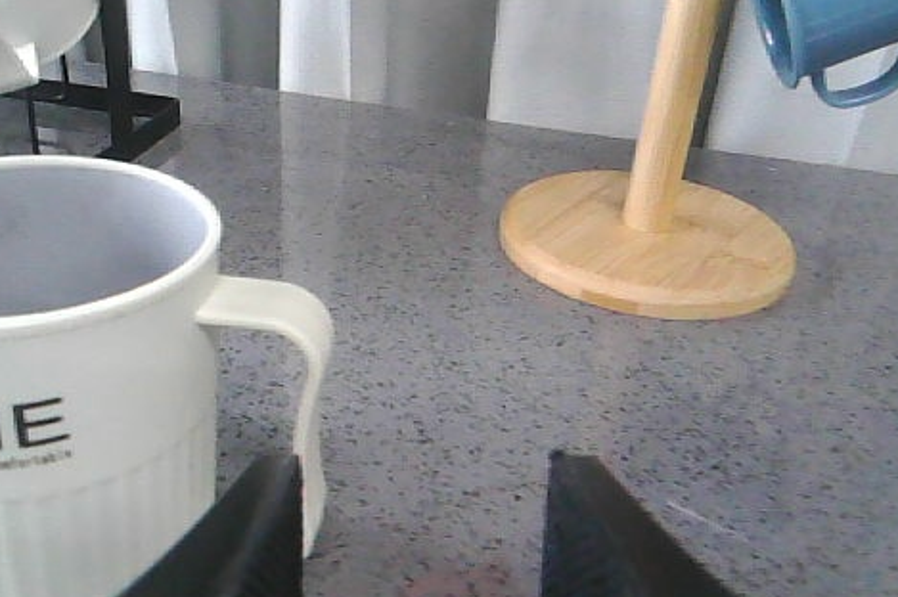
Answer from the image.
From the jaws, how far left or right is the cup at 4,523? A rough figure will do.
Just about 0.09m to the left.

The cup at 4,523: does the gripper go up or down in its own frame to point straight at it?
Go down.

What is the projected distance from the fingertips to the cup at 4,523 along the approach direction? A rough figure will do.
Roughly 0.07m.

